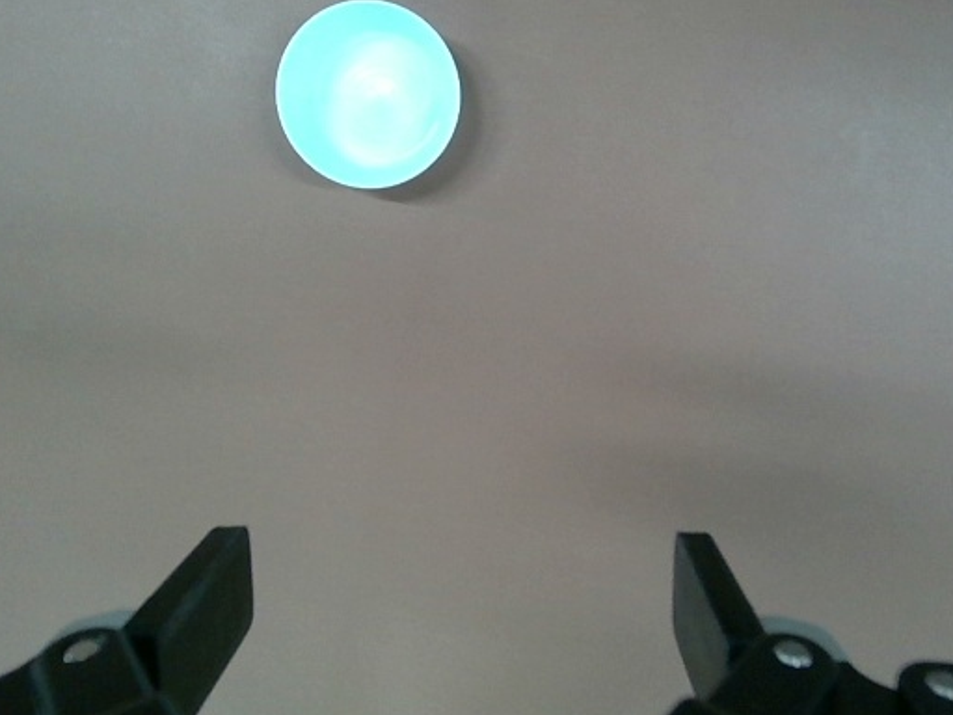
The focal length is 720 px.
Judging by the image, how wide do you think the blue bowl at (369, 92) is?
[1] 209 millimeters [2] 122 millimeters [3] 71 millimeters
2
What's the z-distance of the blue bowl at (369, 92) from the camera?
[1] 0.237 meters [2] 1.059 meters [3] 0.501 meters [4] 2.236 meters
3
